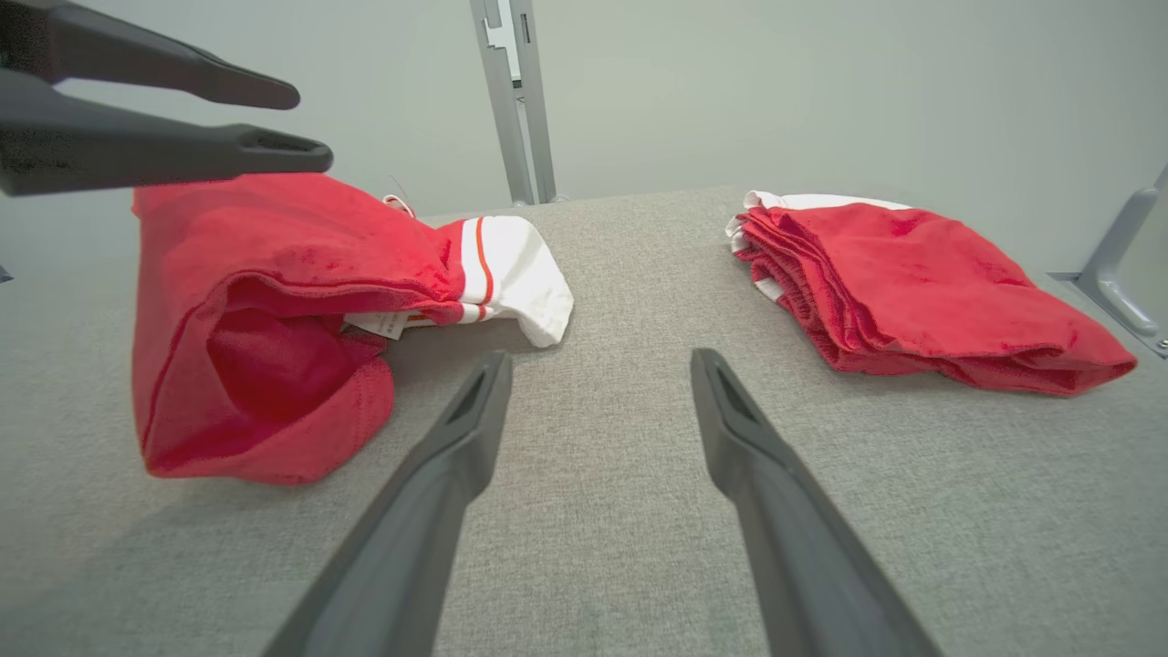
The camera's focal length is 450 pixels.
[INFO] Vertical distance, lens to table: 192 mm
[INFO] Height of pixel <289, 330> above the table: 65 mm
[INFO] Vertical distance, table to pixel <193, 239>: 112 mm
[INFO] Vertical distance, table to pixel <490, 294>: 42 mm
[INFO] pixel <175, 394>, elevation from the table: 74 mm
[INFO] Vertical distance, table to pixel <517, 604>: 0 mm
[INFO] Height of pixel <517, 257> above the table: 43 mm
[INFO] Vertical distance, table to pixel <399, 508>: 128 mm
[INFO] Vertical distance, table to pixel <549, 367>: 0 mm
